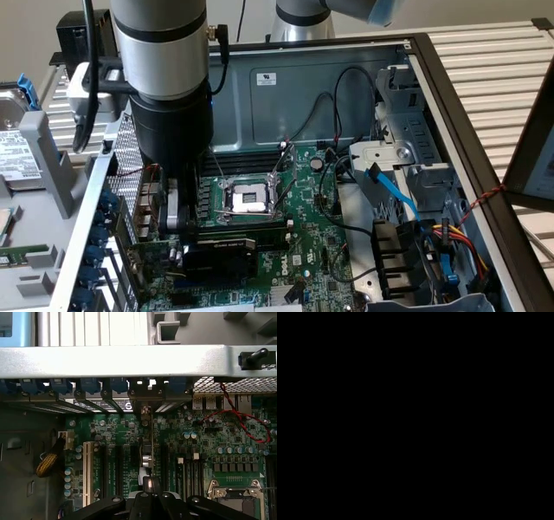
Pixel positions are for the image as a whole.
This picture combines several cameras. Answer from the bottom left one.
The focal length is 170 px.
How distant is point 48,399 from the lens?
12.8 centimetres

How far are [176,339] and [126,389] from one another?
0.176m

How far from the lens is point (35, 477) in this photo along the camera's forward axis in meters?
0.180

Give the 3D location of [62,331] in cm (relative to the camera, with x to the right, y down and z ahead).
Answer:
(-11.9, -13.6, 26.5)

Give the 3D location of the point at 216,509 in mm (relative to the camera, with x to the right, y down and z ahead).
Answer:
(41, 49, 89)

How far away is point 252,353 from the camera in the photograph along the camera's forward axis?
0.088m

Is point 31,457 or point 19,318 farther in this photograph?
point 19,318

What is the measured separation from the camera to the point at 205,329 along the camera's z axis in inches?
10.09

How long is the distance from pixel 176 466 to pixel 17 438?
187 millimetres

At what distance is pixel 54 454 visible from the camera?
0.556ft

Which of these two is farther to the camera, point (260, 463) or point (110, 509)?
point (260, 463)

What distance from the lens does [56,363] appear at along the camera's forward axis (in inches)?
3.40

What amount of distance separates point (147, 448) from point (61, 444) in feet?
0.304

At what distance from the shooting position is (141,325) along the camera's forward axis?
26.5 cm

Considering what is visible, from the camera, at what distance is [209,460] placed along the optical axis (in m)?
0.232

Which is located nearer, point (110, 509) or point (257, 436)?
point (110, 509)

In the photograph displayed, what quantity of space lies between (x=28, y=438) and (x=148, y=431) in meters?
0.141
